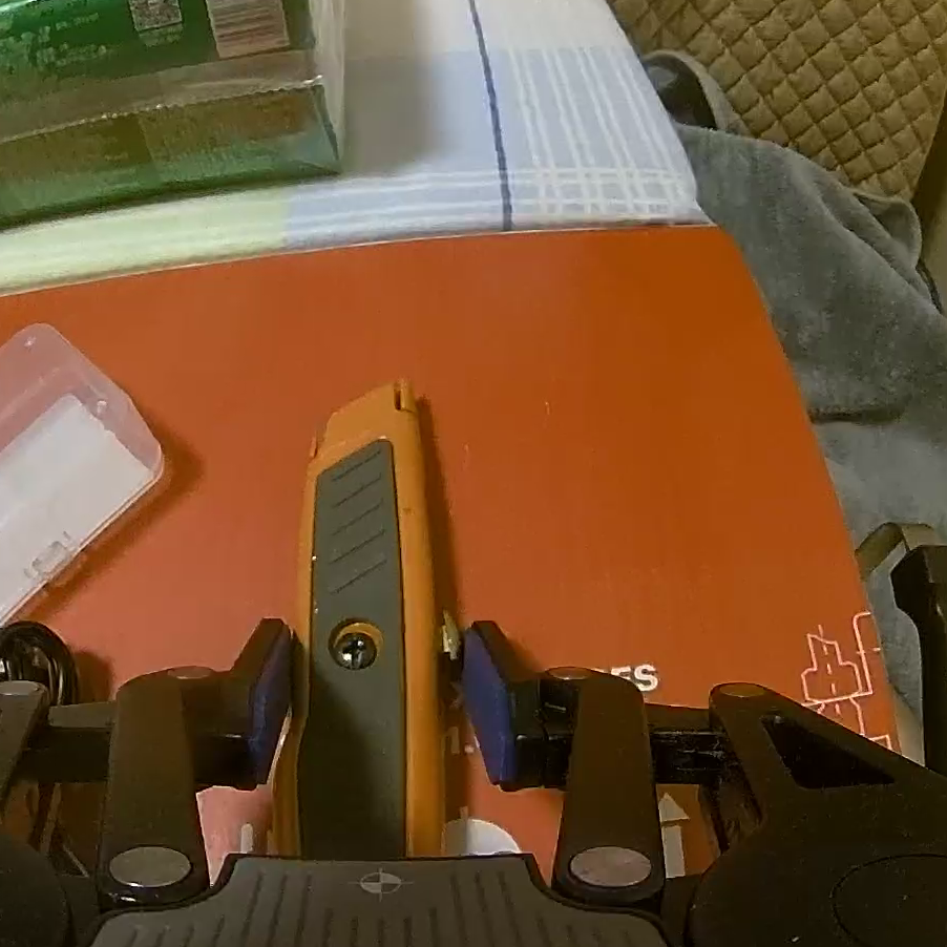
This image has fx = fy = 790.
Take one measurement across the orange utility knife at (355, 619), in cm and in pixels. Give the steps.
Real size: about 2.6 cm
Endpoints: (297, 619), (437, 621)
Size in pixels = sqrt((437 - 297)^2 + (621 - 619)^2) = 140 px
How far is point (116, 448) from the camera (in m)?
0.218
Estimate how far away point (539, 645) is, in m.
0.174
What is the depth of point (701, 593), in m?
0.175
